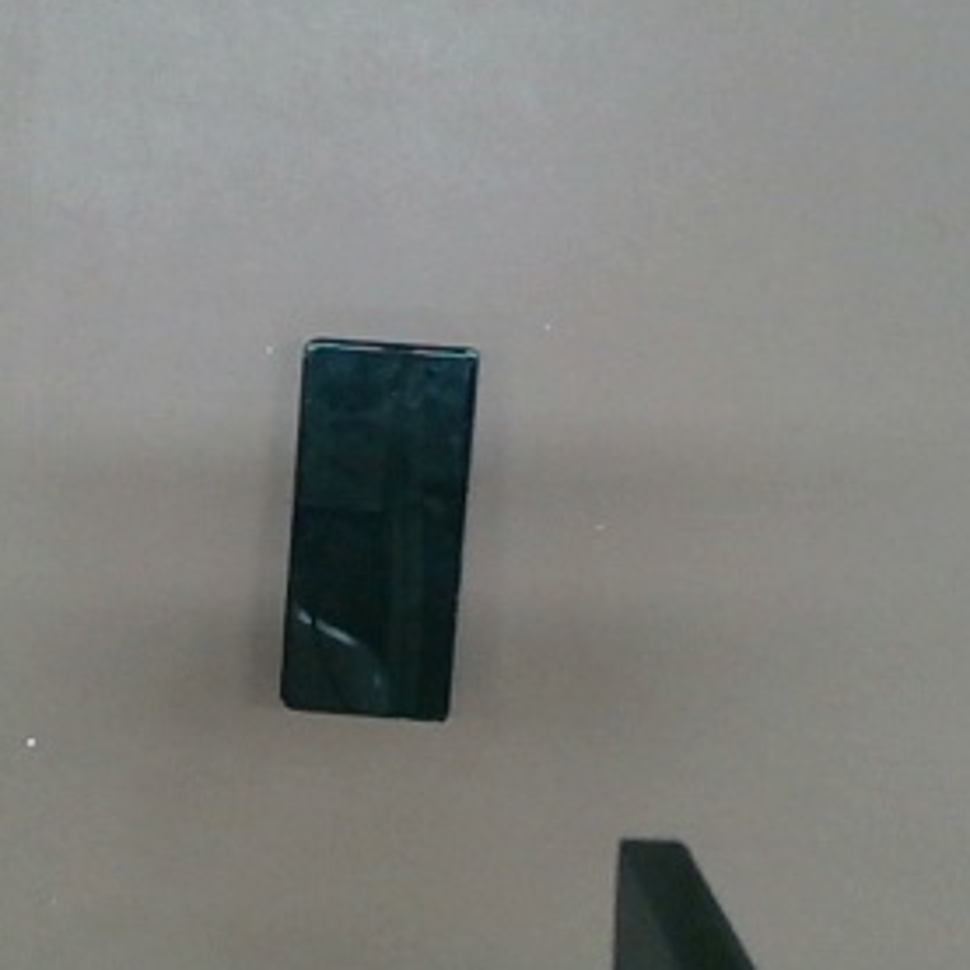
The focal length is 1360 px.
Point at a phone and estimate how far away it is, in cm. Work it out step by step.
Position in the image: (383, 527)
Opposite edges: (365, 716), (391, 346)
Apparent size = √((391 - 365)² + (716 - 346)²) = 371 px
Real size ≈ 15.6 cm
Depth = focal length × real size / apparent size = 1360 × 15.6 / 371 = 57.2 cm
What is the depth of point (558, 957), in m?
0.589
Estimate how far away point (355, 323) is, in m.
0.560
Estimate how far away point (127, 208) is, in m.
0.554
